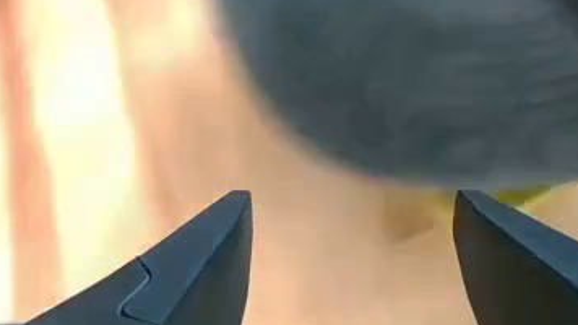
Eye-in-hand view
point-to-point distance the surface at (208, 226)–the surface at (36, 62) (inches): 9.6
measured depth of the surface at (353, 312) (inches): 8.1
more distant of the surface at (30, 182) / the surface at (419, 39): surface at (30, 182)
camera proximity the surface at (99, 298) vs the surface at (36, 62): surface at (99, 298)
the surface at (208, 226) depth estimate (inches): 3.5
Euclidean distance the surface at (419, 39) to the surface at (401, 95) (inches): 0.6
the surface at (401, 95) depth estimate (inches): 5.5
